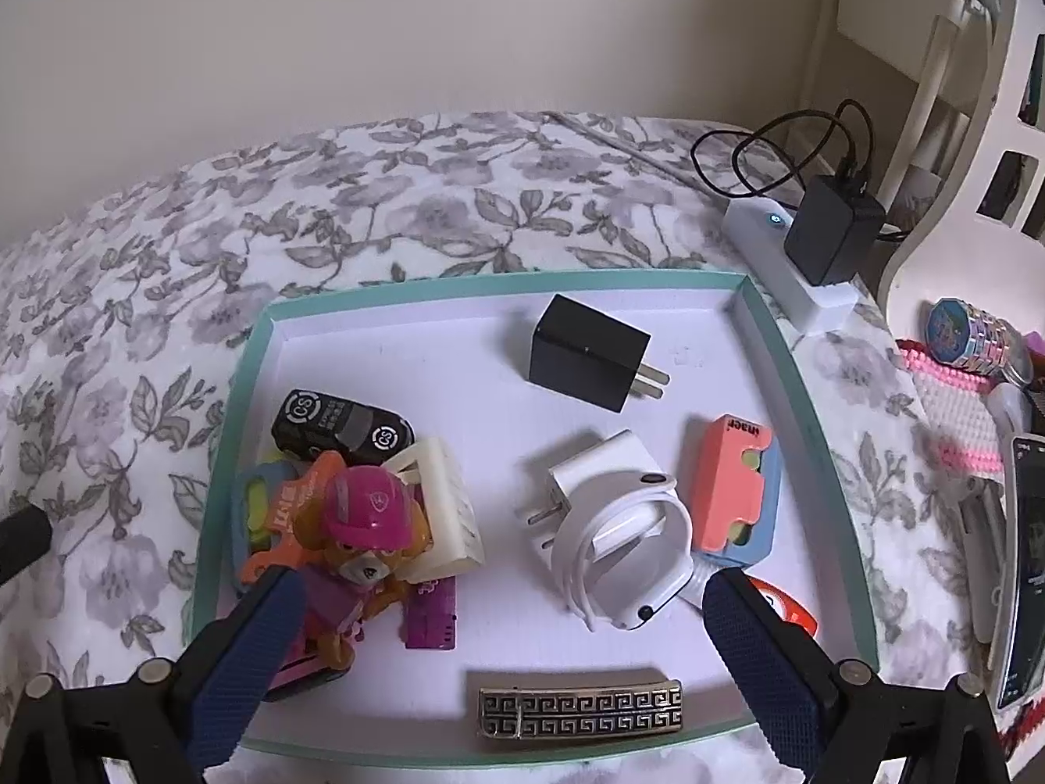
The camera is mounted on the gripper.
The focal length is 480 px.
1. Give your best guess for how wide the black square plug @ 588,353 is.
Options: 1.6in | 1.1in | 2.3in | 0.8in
1.6in
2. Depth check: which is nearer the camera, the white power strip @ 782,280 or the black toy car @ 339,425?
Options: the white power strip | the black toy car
the black toy car
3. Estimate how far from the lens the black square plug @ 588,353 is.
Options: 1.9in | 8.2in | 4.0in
8.2in
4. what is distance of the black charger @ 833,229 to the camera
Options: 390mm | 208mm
208mm
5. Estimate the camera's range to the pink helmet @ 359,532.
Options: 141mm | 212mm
141mm
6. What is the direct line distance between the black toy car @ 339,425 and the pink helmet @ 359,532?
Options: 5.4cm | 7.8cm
7.8cm
